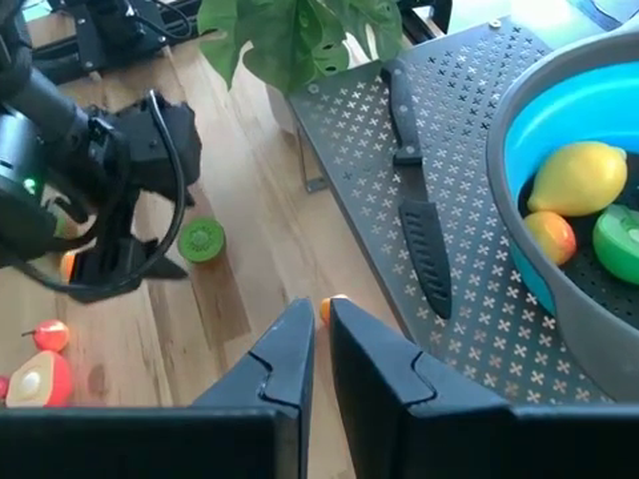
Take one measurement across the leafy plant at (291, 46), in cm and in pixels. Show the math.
Real span ≈ 17.2 cm
Edges: (201, 46), (400, 46)
Span in pixels = 400 - 201 = 199 px
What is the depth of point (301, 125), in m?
0.344
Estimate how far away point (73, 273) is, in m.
0.300
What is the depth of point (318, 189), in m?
0.475
